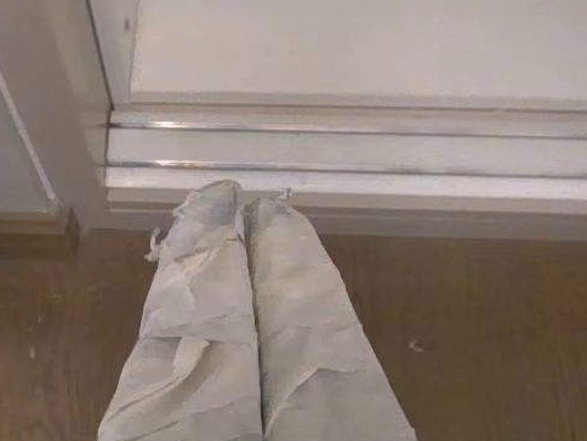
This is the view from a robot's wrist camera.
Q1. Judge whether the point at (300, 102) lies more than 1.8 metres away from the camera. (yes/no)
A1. no

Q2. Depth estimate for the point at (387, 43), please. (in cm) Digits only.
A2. 82.2

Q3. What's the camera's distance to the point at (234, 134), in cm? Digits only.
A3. 77.2

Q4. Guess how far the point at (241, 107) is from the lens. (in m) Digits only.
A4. 0.782

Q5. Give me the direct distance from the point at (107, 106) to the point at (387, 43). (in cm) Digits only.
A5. 28.9

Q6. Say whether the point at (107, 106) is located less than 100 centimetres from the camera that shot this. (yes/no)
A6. yes

